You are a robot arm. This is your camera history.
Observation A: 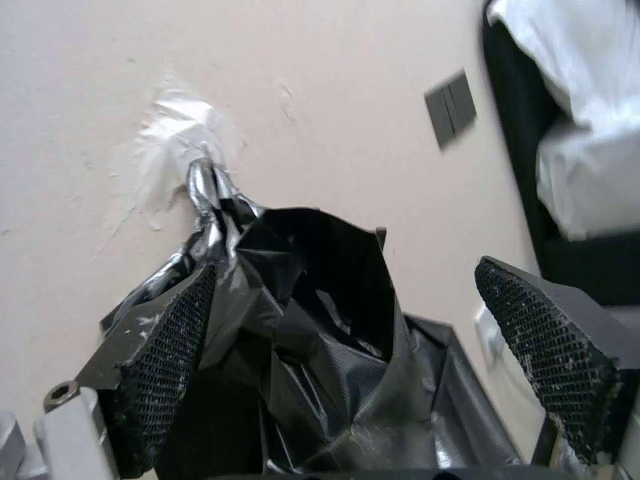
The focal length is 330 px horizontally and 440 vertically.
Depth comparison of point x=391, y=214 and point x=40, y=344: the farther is point x=391, y=214.
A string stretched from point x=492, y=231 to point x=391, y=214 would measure thirty-nine centimetres.
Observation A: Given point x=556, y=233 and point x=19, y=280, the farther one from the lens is point x=556, y=233.
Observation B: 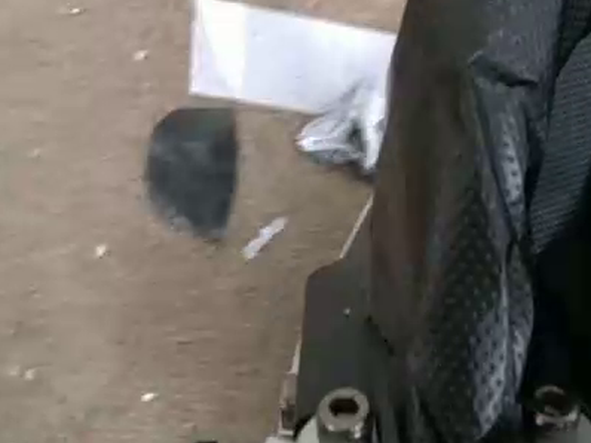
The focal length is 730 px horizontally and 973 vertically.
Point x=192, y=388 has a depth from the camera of thirty-seven centimetres.
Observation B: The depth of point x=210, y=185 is forty-one centimetres.
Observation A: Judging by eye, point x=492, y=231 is eighty-three centimetres from the camera.
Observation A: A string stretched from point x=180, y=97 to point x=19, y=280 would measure twenty-one centimetres.
